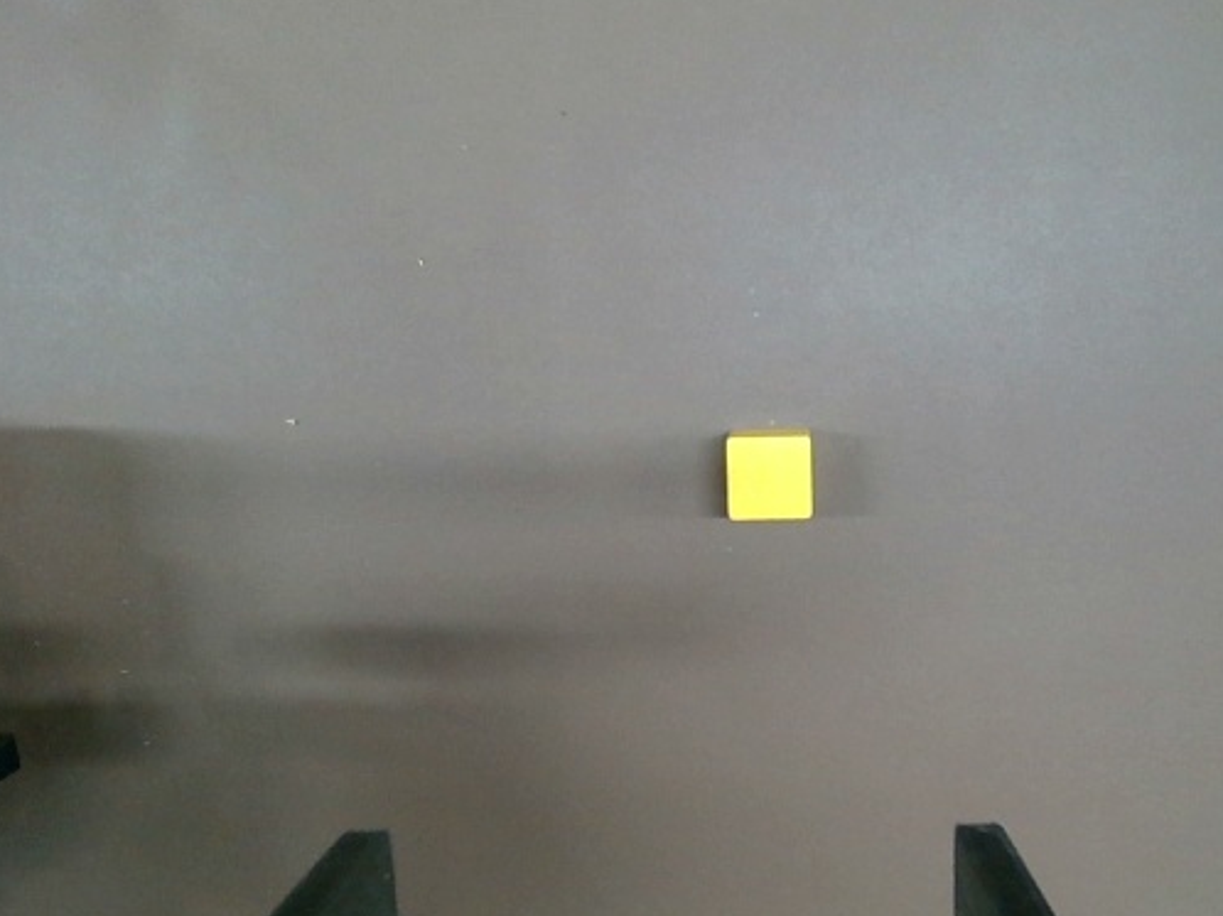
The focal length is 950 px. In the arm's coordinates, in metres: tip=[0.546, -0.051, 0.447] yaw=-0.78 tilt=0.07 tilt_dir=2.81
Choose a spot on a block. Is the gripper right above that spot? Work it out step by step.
Block: at (769, 477)
Where the gripper would land: (757, 497)
Gap right in the image ≈ 0.008 m
Gap up in the image ≈ 0.012 m
Image right, in the arm's axes = (cos(yaw), sin(yaw)) = (cos(-0.78), sin(-0.78)) = (0.711, -0.703)
Image up, in the arm's axes = (-sin(yaw), cos(yaw)) = (0.703, 0.711)
Move = gap right * image right + gap up * image up = 0.008 * (0.711, -0.703) + 0.012 * (0.703, 0.711) = (0.014, 0.003) m
Goal = tip + move = (0.546, -0.051) + (0.014, 0.003) = (0.560, -0.048) m
Length of the move = sqrt(0.014^2 + 0.003^2) = 0.014 m
Lined up (within 0.02 m)? 0.014 < 0.02, so yes
